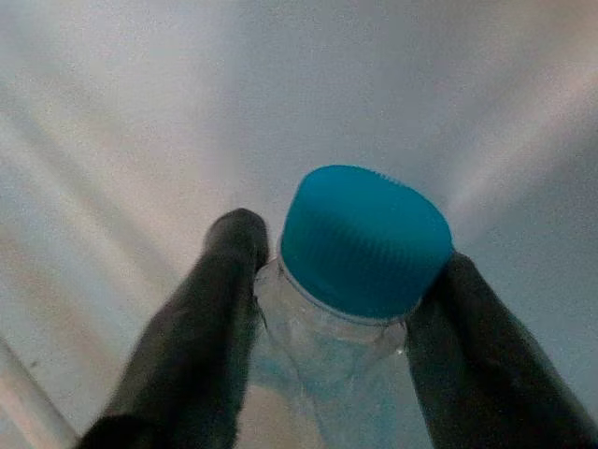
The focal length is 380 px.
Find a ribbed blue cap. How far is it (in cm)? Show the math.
Position in the image: (366, 243)
Opposite edges: (290, 207), (433, 279)
Size in the image = sqrt((433 - 290)^2 + (279 - 207)^2) = 160 px
Real size ≈ 3.0 cm
Depth = focal length * real size / size in the image = 380 * 3.0 / 160 = 7.1 cm
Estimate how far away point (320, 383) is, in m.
0.086
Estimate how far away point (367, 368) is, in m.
0.082
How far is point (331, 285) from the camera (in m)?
0.069
